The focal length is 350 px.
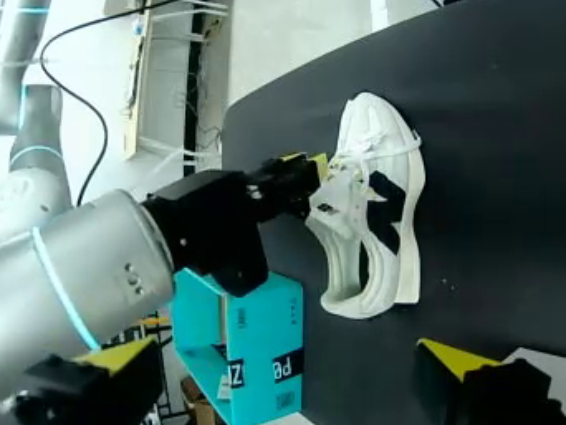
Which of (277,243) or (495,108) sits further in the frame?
(277,243)

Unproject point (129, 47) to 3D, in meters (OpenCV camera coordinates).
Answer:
(-1.512, -1.653, 2.945)

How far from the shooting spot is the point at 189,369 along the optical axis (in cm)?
80.1

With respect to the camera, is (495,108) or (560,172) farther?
(495,108)

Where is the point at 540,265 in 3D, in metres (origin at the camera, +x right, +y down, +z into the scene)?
(0.262, 0.052, 0.281)

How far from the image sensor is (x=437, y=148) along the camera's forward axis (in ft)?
1.28

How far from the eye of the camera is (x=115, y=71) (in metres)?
2.90

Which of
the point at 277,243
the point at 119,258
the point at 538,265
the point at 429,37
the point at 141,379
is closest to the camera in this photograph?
the point at 141,379

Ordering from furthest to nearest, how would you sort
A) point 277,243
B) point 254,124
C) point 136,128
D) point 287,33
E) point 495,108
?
point 136,128 → point 287,33 → point 254,124 → point 277,243 → point 495,108

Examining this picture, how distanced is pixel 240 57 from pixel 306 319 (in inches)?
96.59

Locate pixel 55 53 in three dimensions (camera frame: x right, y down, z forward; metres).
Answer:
(-2.169, -1.541, 2.561)

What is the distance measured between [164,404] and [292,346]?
3.49 metres

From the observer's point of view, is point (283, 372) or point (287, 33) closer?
point (283, 372)

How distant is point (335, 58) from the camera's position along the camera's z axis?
0.54 metres

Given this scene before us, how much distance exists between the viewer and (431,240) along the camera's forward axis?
15.89 inches

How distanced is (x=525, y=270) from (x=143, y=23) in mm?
3306

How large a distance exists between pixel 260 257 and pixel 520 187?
273 mm

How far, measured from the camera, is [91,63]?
2.77m

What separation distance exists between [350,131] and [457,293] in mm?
243

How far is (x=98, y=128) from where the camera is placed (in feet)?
9.38

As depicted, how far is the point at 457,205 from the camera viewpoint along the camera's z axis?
37.0 centimetres

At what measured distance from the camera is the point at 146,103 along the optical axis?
123.51 inches

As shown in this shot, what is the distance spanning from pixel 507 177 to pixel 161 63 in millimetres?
3548
